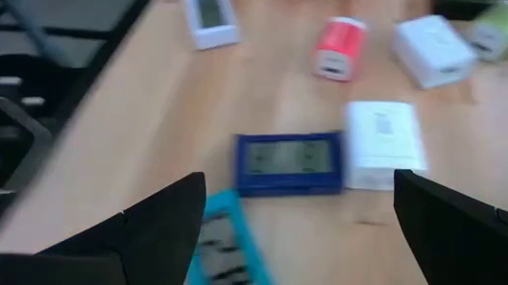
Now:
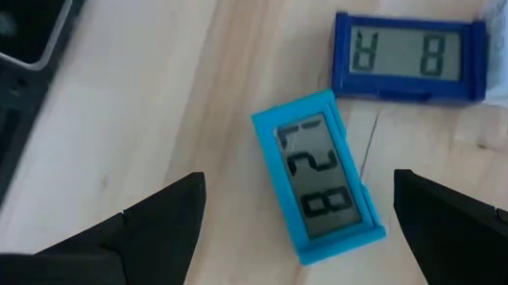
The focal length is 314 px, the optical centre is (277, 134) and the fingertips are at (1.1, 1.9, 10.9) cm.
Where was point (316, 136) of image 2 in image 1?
[222, 226]
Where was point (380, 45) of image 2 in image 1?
[271, 154]
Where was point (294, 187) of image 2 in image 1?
[204, 268]
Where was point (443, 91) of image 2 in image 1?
[320, 180]
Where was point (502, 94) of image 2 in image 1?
[359, 176]
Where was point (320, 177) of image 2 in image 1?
[227, 258]
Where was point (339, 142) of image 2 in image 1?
[240, 228]
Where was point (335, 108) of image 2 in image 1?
[238, 202]
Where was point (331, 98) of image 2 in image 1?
[236, 195]
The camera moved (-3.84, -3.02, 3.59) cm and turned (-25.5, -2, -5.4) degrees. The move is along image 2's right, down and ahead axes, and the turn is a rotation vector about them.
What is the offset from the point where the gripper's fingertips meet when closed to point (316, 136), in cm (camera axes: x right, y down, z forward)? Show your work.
Match in image 1: (222, 226)
Lens distortion: small
Without the rotation = (222, 226) rotated by (25.5, 2, 5.4) degrees = (233, 78)
Shift in x = 233 - 316 = -83 px
Pixels from centre = 233 - 277 = -44 px
Depth = (focal length · move right - pixels from centre · move ahead) / shift = (314 · (-3.84) - (-44) · 3.59) / (-83) = (-1205.76 - (-157.96)) / (-83) = -1047.8 / (-83) = 12.6 cm
Right of the camera = (x - centre x) · depth / focal length = (316 - 277) · 12.6 / 314 = 1.6 cm
Down from the camera = (y - centre y) · depth / focal length = (136 - 134) · 12.6 / 314 = 0.1 cm
From the fingertips = (right, down, depth) - fingertips = (1.6, 0.1, 12.6) - (1.1, 1.9, 10.9) = (0.5, -1.8, 1.7) cm
Between the fingers? no
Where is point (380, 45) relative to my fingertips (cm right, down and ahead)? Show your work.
Match in image 1: (271, 154)
Lens distortion: small
Without the rotation = (271, 154) rotated by (25.5, 2, 5.4) degrees = (287, 8)
Shift in x = 287 - 380 = -93 px
Pixels from centre = 287 - 277 = 10 px
Depth = (focal length · move right - pixels from centre · move ahead) / shift = (314 · (-3.84) - 10 · 3.59) / (-93) = (-1205.76 - 35.9) / (-93) = -1241.66 / (-93) = 13.4 cm
Right of the camera = (x - centre x) · depth / focal length = (380 - 277) · 13.4 / 314 = 4.4 cm
Down from the camera = (y - centre y) · depth / focal length = (45 - 134) · 13.4 / 314 = -3.8 cm
From the fingertips = (right, down, depth) - fingertips = (4.4, -3.8, 13.4) - (1.1, 1.9, 10.9) = (3.3, -5.7, 2.5) cm
Between the fingers? no
